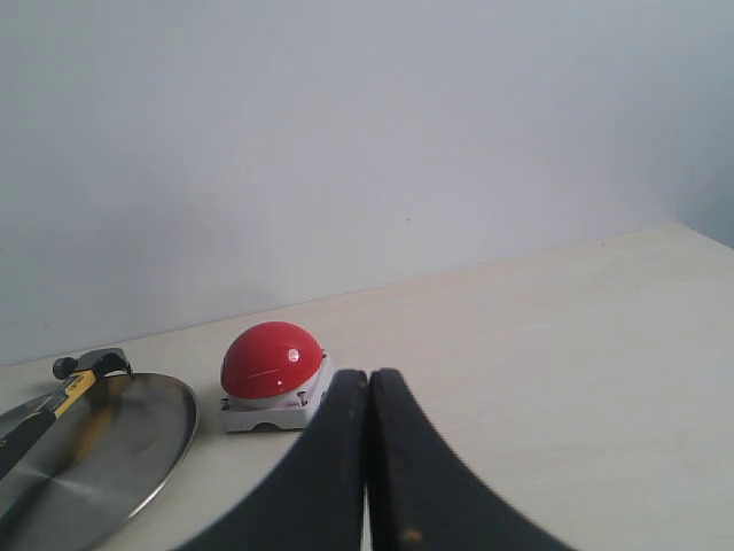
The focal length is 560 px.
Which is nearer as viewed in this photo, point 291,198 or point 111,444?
point 111,444

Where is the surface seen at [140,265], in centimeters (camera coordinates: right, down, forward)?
(-27.1, 1.5, 68.3)

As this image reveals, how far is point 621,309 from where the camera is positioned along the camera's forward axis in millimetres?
550

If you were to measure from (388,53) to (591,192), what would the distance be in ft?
0.98

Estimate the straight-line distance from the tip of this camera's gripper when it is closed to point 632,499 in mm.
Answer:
307

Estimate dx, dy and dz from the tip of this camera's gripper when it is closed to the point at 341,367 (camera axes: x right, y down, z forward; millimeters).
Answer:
(-23, 79, 426)

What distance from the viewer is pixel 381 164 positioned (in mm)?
657

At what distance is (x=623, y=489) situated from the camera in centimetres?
35.7

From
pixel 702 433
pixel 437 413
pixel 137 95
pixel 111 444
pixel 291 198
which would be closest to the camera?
pixel 702 433

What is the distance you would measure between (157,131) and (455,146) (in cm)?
33.3

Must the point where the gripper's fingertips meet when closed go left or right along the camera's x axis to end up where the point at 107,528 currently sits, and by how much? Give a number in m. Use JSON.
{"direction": "left", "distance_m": 0.184}

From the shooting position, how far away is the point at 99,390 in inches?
22.90

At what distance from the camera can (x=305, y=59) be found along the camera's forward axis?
602mm

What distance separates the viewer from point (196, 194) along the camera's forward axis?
0.65m

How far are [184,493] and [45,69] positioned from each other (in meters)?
0.44

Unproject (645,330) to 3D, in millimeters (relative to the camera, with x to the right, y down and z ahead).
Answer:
(251, 69, 513)

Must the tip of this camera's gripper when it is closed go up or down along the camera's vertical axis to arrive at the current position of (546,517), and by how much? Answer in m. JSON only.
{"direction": "down", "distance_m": 0.130}

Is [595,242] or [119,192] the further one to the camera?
[595,242]

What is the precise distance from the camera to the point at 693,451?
0.38m

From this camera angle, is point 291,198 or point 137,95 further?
point 291,198

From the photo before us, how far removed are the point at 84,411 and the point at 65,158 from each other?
27.1 centimetres

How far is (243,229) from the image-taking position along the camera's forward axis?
675mm

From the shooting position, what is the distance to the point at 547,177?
681 millimetres

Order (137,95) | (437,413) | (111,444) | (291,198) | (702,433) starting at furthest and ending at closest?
(291,198) → (137,95) → (111,444) → (437,413) → (702,433)

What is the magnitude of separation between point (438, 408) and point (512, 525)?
0.41m

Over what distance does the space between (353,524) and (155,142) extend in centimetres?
62.4

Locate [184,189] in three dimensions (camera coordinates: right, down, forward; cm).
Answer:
(-20.8, -7.2, 64.9)
